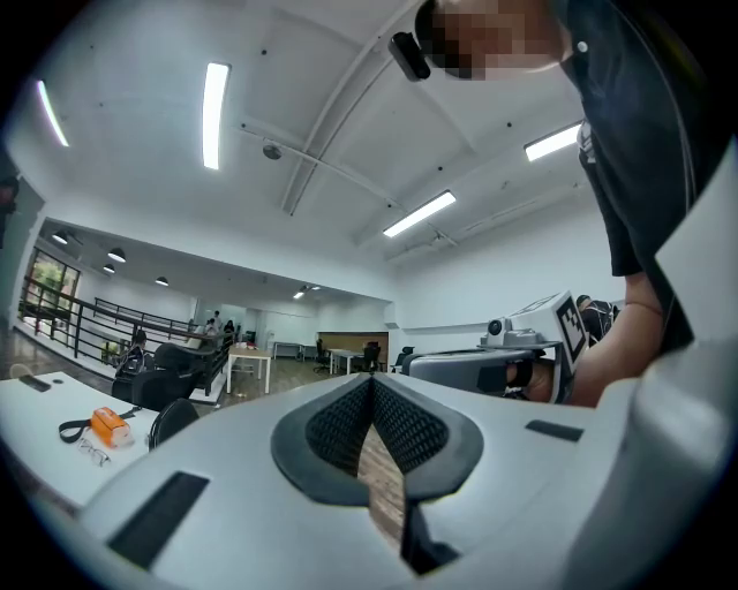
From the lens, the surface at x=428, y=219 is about 283.3 cm away.
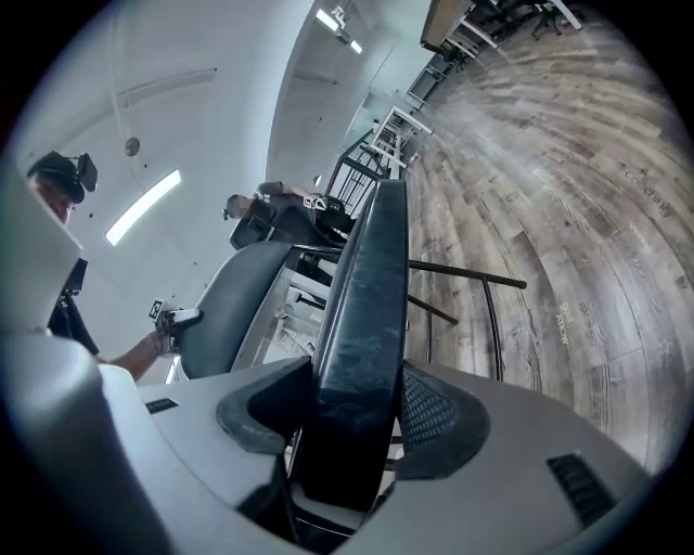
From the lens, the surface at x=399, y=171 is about 243.7 cm away.
